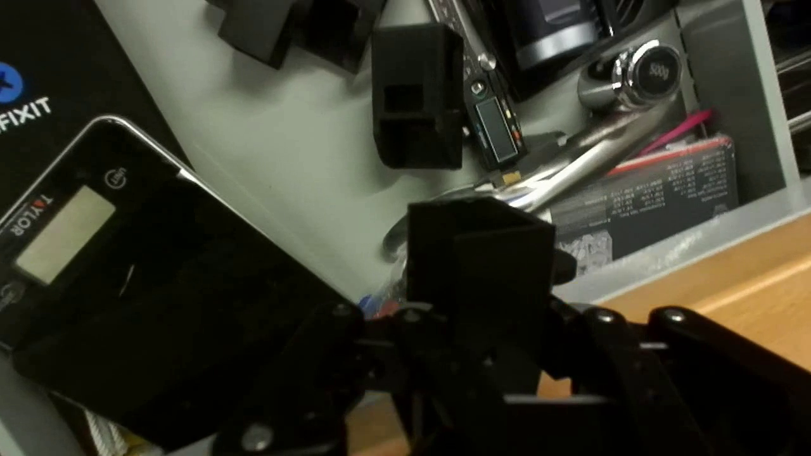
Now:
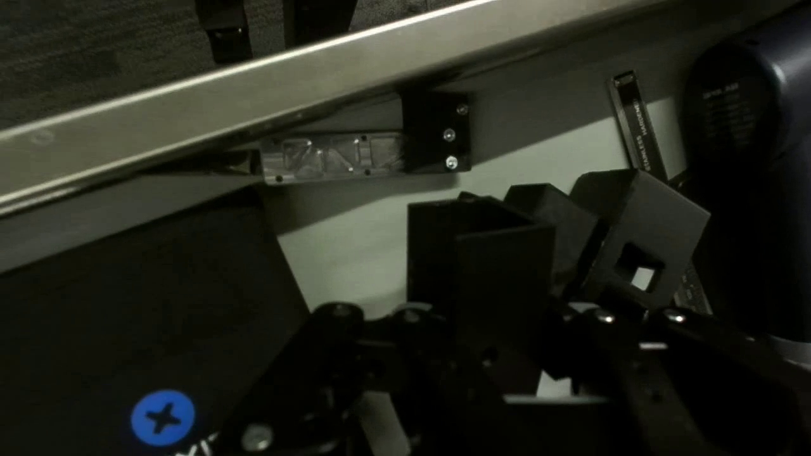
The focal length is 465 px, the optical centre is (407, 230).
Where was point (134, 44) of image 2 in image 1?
out of view
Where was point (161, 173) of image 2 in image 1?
out of view
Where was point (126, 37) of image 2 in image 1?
out of view
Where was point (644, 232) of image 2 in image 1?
out of view
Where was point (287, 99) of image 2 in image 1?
out of view
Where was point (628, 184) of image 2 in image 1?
out of view
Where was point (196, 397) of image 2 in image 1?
[24, 71]
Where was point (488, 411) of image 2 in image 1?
on the gripper
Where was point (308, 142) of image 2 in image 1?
out of view
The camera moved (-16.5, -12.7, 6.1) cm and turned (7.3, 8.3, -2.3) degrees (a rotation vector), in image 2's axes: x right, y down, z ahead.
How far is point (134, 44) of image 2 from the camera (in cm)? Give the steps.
In image 1: out of view, so can't triangulate
Estimated depth ≈ 89.4 cm
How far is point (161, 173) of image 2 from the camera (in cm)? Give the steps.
In image 1: out of view, so can't triangulate
Estimated depth ≈ 19.2 cm
